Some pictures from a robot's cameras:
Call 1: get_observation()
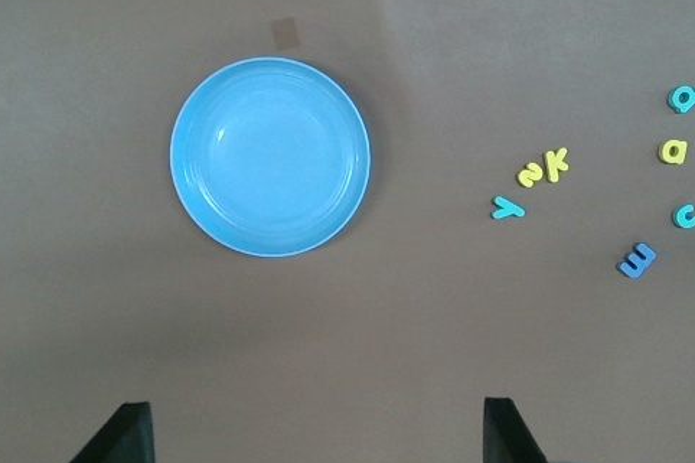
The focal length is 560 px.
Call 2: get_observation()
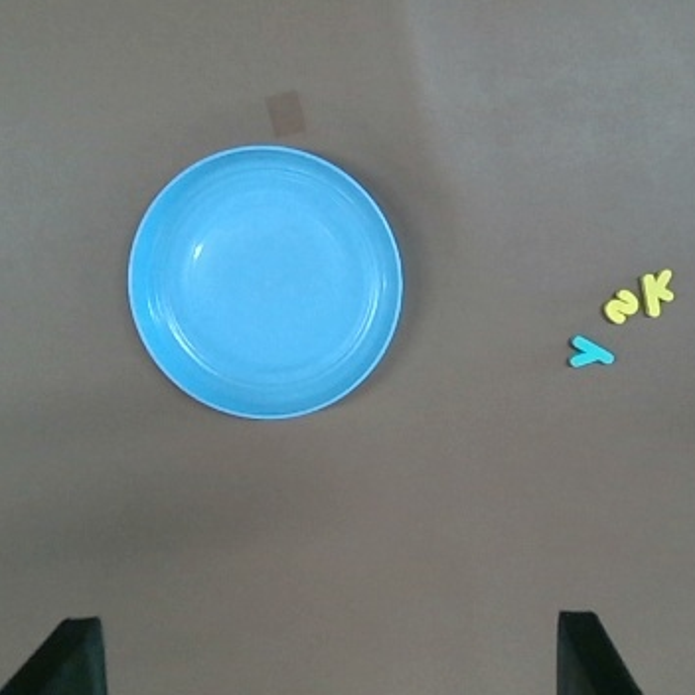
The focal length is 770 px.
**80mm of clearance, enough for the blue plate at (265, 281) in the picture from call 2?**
no

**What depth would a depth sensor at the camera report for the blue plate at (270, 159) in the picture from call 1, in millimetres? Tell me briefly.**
The blue plate at (270, 159) in the picture from call 1 sits about 572mm away.

